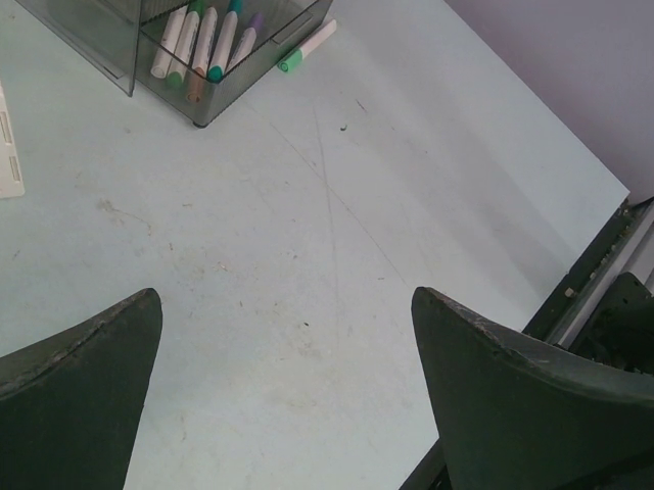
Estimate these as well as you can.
The approach-axis offset between the TCP and the purple marker is 13.3 in.
Aligning the TCP with the purple marker requires a shift to the left.
